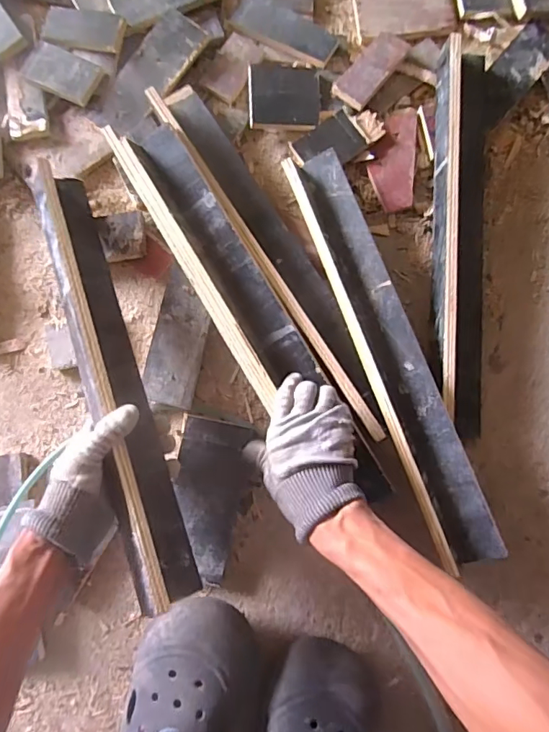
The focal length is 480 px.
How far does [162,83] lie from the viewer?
614 millimetres

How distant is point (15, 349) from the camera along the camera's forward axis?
60.7cm

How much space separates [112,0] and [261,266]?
445mm

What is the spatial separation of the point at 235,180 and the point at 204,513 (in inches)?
16.18

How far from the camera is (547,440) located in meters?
0.63

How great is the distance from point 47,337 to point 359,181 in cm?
46.3

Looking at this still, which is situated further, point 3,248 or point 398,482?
point 3,248

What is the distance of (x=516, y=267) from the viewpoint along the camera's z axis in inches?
25.31

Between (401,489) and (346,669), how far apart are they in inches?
7.86

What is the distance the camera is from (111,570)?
1.898ft

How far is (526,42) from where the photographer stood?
668mm

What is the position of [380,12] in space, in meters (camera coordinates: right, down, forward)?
(0.153, -0.514, 0.673)

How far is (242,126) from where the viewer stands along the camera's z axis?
63.8 centimetres

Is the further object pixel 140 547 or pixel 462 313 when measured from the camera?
pixel 462 313

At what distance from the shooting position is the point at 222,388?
611 mm

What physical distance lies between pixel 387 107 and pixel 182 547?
0.62 meters

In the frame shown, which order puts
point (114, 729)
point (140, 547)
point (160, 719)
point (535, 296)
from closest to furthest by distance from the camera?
point (140, 547)
point (160, 719)
point (114, 729)
point (535, 296)

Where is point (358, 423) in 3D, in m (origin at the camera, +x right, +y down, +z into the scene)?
(0.097, 0.065, 0.568)

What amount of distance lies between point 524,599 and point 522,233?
0.46 m

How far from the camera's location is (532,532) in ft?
2.03

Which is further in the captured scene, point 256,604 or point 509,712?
point 256,604

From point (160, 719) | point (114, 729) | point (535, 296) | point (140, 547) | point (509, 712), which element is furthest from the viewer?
point (535, 296)

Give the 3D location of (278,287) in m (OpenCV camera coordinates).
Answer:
(0.004, -0.093, 0.561)
